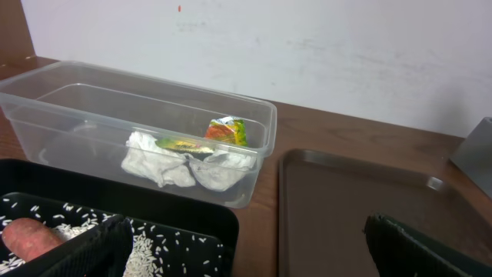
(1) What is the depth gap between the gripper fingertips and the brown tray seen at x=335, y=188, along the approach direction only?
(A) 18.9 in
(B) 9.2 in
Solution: B
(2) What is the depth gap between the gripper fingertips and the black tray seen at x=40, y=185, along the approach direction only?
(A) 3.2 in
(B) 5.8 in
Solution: B
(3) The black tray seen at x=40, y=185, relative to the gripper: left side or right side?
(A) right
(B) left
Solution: B
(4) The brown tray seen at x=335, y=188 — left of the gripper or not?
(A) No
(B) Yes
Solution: A
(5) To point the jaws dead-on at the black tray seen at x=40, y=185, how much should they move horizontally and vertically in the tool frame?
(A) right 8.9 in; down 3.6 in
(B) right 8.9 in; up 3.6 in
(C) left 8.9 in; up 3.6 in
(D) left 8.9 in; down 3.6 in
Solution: D
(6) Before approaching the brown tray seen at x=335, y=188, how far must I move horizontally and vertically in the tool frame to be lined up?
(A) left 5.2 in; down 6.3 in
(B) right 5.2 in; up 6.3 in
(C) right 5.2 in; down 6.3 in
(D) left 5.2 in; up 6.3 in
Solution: C
